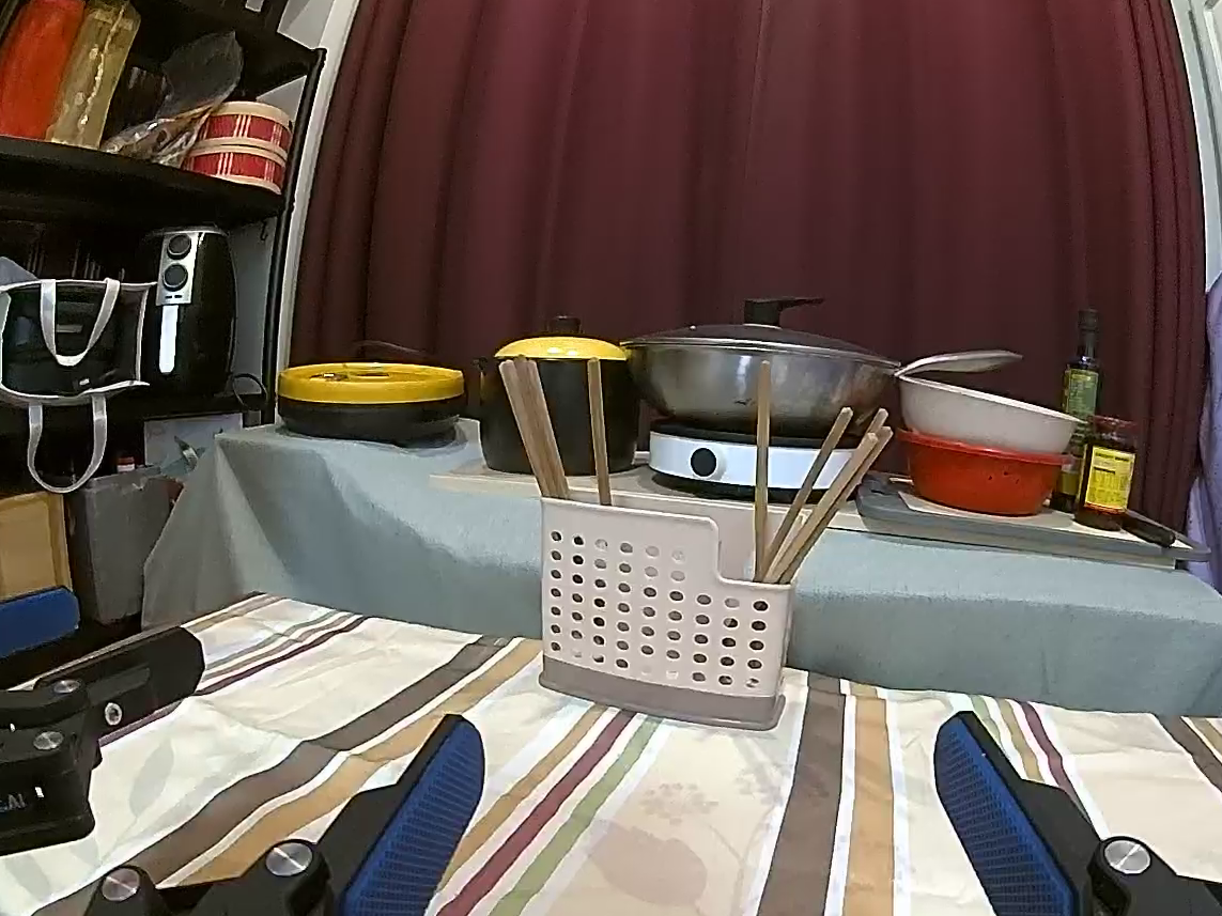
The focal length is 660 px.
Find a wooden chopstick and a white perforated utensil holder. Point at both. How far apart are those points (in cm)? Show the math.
Wooden chopstick: pixel (784, 567), depth ~ 42.1 cm
White perforated utensil holder: pixel (653, 624), depth ~ 45.3 cm
Offset across the image ~ 9.5 cm
Depth offset = 45.3 - 42.1 = 3.2 cm
Total distance = sqrt(offset across the image**2 + depth offset**2) = sqrt(9.5**2 + 3.2**2) = 10.0 cm
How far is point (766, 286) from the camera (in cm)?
104.3
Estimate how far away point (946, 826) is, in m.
0.337
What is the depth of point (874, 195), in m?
0.967
